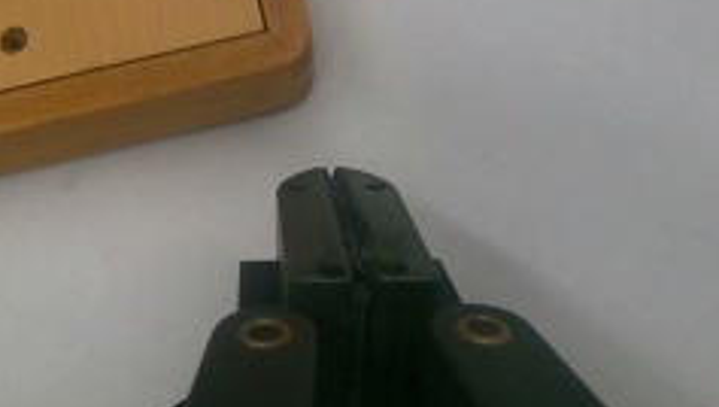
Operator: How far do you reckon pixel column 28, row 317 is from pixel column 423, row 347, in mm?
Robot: 98
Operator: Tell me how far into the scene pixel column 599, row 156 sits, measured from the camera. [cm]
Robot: 15.3
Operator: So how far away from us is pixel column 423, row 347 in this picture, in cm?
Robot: 7.5
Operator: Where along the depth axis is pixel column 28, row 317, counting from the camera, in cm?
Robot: 13.5
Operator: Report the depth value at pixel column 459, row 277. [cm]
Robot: 14.3
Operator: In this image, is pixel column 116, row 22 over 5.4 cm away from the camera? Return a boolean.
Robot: True
